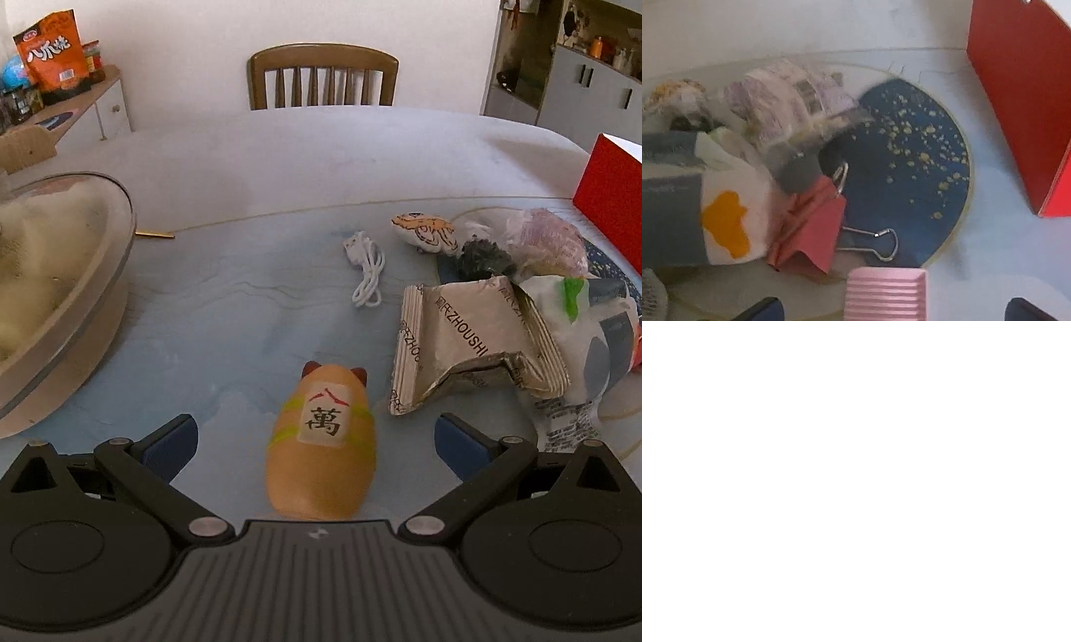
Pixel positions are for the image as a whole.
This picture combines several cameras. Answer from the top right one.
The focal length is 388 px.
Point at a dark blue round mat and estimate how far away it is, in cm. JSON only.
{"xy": [921, 149], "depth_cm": 26.0}
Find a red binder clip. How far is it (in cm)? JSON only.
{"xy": [814, 226], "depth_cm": 19.4}
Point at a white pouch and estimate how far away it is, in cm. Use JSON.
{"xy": [671, 216], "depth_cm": 16.5}
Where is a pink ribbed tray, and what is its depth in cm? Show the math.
Position in the image: (887, 309)
Endpoints: (843, 309), (927, 311)
Apparent size = √((927 - 843)² + (311 - 309)²) = 84 px
Actual size ≈ 4.2 cm
Distance = focal length × actual size / apparent size = 388 × 4.2 / 84 = 19.4 cm
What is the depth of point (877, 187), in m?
0.239
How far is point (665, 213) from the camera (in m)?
0.164
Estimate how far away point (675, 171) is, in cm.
16.9
